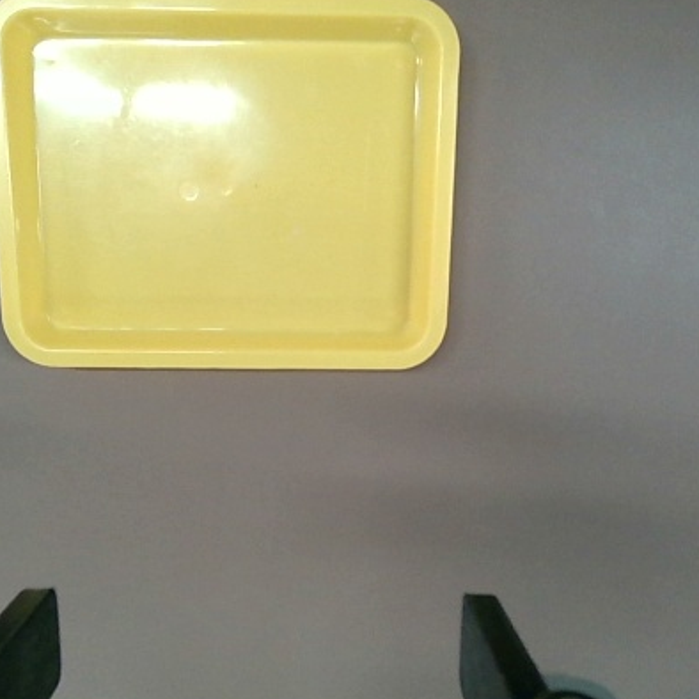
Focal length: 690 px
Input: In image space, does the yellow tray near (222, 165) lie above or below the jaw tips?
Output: Above.
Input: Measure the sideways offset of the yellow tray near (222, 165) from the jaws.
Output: 5.2 cm left.
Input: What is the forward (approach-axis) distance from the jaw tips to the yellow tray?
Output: About 37.1 cm.
